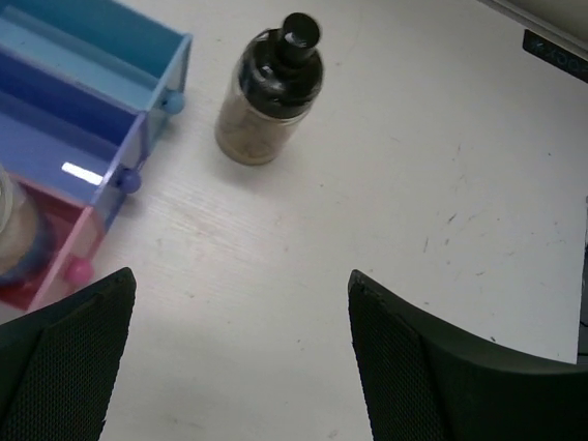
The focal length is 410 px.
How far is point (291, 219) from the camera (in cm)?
36.5
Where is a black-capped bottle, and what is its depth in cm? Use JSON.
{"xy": [273, 90], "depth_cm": 26.4}
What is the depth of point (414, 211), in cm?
39.7
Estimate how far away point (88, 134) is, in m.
0.336
